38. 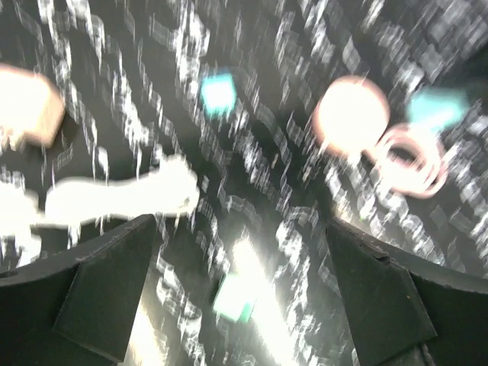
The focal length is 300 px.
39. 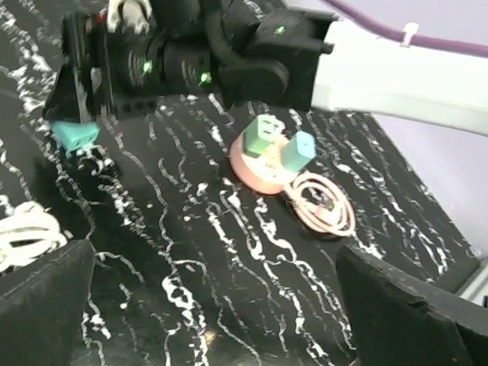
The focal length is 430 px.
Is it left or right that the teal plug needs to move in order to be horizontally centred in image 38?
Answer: Left.
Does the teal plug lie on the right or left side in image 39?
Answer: Left.
